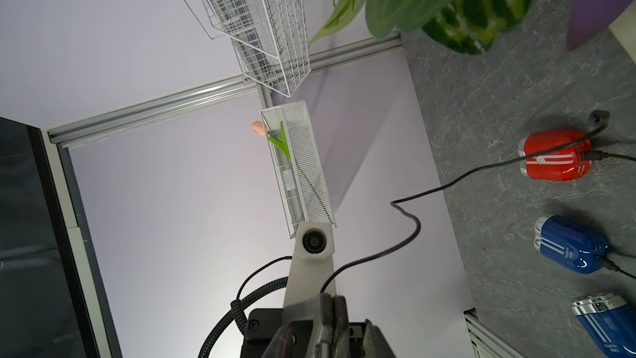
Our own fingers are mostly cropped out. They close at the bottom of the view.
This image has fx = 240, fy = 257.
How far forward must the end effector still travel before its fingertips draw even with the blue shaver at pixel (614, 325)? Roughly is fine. 12 cm
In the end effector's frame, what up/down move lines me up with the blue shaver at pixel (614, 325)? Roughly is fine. 14 cm down
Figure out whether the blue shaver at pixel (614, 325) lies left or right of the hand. Right
